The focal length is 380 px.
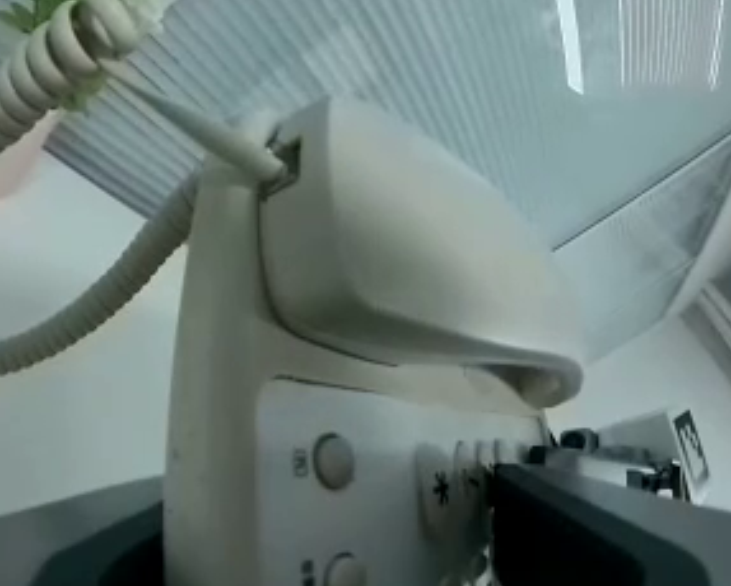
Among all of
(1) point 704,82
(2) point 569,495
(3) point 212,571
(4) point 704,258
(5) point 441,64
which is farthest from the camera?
(4) point 704,258

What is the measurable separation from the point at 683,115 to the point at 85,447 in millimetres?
1357

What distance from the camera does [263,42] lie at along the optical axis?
428 millimetres

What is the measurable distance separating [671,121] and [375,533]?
119.9cm

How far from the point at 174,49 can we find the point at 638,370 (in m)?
3.422

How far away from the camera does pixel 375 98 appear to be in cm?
54.6

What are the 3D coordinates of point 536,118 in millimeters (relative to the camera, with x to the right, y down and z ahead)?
(331, -342, 672)

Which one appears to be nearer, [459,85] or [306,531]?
[306,531]

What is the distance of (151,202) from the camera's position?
0.544 meters

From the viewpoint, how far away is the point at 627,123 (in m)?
0.760

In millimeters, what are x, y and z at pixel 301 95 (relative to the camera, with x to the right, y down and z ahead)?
(-91, -279, 505)

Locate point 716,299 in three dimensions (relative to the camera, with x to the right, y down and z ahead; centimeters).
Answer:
(269.7, 5.2, 232.3)

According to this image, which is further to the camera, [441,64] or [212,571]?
[441,64]

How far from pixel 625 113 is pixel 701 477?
85.4 centimetres

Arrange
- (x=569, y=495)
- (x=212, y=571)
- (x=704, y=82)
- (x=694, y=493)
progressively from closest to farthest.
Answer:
(x=212, y=571)
(x=569, y=495)
(x=694, y=493)
(x=704, y=82)

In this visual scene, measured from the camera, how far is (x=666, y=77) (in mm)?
675

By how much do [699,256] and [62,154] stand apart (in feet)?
8.745

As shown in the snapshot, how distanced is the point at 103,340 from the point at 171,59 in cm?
34.0

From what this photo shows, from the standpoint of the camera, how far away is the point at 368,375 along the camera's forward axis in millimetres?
70

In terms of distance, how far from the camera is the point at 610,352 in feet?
8.988

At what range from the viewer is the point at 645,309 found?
2.152m

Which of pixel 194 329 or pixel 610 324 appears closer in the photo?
pixel 194 329

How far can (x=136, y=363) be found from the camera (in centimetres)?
38.3
